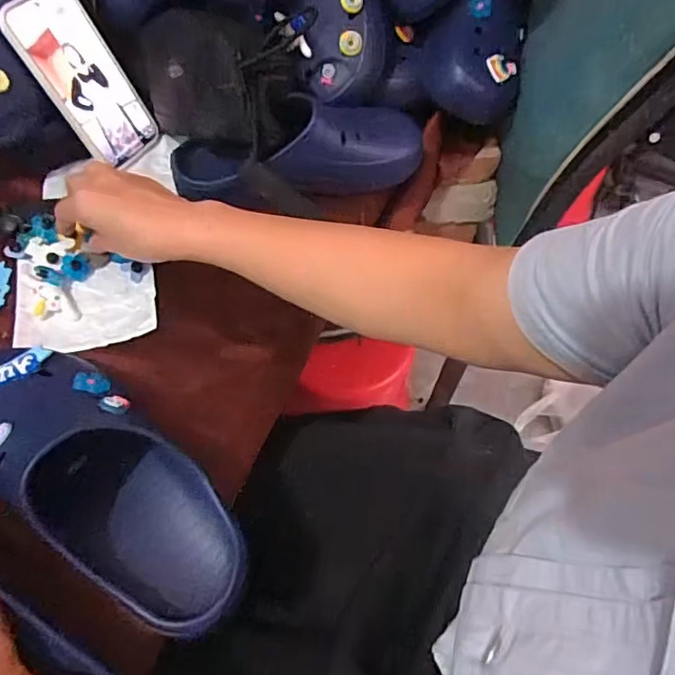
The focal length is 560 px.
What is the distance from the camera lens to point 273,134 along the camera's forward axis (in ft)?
1.767

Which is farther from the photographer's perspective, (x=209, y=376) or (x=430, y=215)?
(x=430, y=215)

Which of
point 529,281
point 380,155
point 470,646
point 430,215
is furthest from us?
point 430,215

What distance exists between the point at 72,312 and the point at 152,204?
0.413 feet

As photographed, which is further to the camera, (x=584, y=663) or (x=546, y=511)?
(x=546, y=511)

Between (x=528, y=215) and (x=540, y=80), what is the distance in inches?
5.85

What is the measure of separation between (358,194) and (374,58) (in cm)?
15.8

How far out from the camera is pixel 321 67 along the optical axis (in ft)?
2.037

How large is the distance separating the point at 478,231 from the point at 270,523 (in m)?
0.491

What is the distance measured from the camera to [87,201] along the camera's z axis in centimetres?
44.2

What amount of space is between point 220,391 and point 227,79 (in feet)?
0.970

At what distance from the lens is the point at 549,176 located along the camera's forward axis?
62.4 cm

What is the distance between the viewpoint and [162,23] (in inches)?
21.94

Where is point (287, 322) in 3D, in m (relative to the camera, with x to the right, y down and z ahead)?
(-0.045, -0.014, 0.506)

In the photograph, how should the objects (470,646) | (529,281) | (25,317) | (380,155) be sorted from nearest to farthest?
(470,646), (529,281), (25,317), (380,155)

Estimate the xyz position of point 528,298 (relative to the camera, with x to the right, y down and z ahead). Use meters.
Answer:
(0.111, -0.023, 0.328)

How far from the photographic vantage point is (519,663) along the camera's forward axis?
246 millimetres

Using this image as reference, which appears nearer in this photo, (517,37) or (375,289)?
(375,289)

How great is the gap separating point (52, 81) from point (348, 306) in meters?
0.365

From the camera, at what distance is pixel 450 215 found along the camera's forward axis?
2.407 feet

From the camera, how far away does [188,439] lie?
447 millimetres

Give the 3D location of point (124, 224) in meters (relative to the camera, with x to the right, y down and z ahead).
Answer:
(-0.170, -0.090, 0.445)

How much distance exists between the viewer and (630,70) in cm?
48.2
